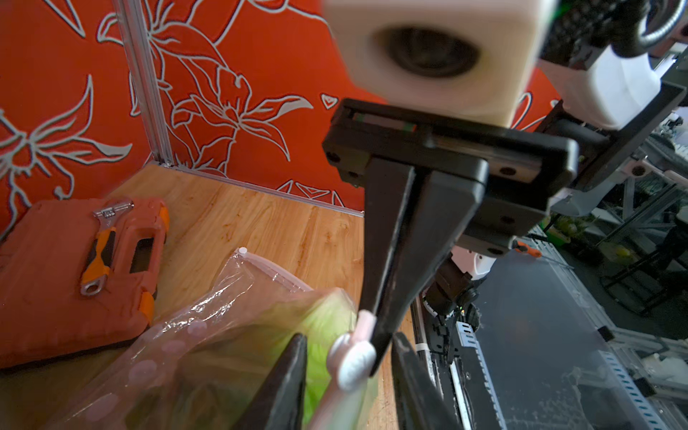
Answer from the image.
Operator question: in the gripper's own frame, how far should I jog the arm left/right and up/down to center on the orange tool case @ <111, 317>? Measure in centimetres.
left 32 centimetres / down 19 centimetres
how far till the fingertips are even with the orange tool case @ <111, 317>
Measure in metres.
0.17 metres
